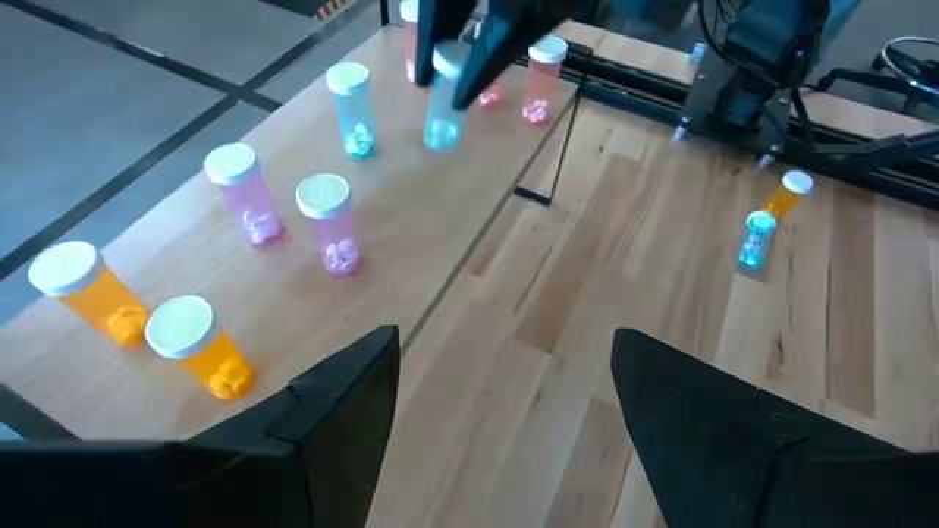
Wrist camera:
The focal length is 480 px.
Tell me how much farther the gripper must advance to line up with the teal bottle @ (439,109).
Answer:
0.211 metres.
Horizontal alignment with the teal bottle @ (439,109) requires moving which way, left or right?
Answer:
Left.
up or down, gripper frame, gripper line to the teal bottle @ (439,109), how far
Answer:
Up by 0.048 metres.
